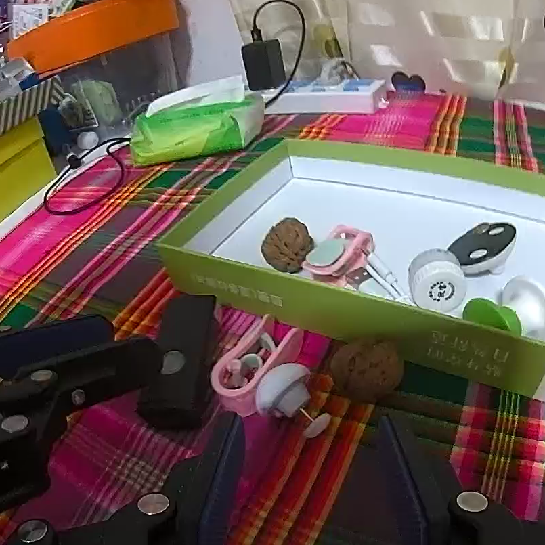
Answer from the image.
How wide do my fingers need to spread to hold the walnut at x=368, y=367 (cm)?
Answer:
3 cm
